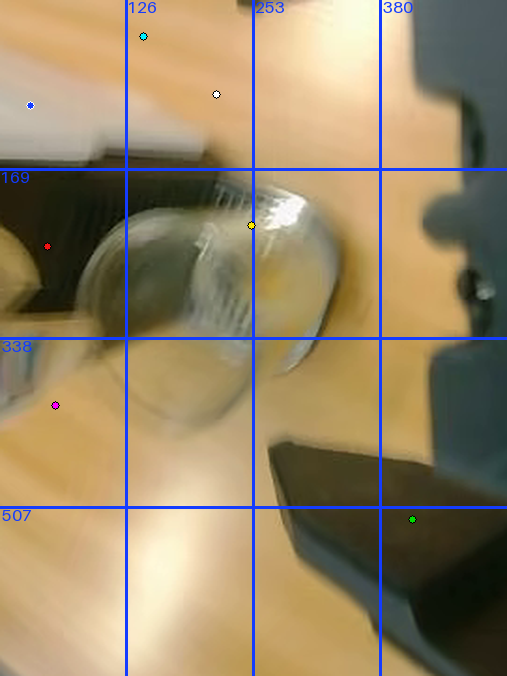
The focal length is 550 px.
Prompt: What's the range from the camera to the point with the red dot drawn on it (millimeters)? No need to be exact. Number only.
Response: 184

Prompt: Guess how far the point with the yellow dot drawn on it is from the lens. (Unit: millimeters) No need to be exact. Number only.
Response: 221

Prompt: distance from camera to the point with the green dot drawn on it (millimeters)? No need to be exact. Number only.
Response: 92

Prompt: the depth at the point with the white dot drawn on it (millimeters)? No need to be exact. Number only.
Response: 278

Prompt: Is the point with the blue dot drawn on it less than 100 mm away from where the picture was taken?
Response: No

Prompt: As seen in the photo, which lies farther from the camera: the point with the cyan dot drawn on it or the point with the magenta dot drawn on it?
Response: point with the magenta dot drawn on it

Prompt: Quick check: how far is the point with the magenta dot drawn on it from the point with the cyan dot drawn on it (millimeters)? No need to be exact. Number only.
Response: 236

